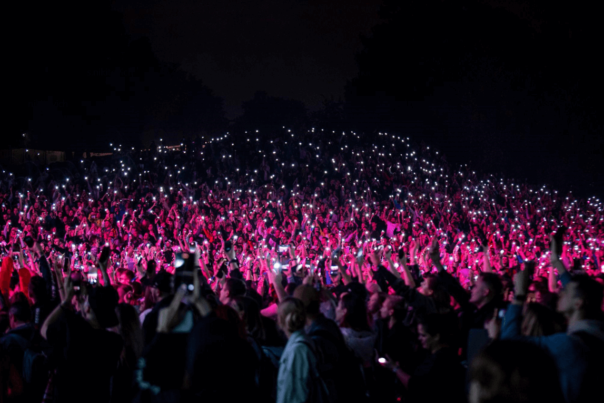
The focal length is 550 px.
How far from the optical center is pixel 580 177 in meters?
32.1

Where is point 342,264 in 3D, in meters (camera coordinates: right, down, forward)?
(0.77, 1.19, 10.44)

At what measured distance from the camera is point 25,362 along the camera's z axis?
4.46 meters

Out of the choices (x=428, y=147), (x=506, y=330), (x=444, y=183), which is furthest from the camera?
(x=428, y=147)

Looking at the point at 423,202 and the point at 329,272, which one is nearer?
the point at 329,272

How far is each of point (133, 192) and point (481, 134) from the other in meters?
23.6

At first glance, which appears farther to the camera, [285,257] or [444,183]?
[444,183]

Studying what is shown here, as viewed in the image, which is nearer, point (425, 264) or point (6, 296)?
point (6, 296)

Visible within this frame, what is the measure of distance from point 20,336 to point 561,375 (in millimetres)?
4008

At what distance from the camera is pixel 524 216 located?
19748mm

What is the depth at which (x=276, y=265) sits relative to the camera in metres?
7.72

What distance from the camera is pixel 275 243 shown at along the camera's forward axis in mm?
14286

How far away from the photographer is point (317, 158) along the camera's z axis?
21807 mm

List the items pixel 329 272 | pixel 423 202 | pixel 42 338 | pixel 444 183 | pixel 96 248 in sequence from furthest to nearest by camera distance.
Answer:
pixel 444 183
pixel 423 202
pixel 96 248
pixel 329 272
pixel 42 338

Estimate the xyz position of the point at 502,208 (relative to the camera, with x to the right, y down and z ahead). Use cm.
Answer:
(758, 26, 2084)

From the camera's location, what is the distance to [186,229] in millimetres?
14540

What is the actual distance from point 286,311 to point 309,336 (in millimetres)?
245

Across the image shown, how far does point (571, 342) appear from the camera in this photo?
305 cm

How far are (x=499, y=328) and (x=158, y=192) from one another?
604 inches

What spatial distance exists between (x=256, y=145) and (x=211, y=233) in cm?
868

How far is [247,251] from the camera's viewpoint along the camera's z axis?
13.0 metres

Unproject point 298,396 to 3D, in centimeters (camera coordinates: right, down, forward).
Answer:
(-2, 122, 345)

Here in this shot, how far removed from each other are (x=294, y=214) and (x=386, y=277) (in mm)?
9735
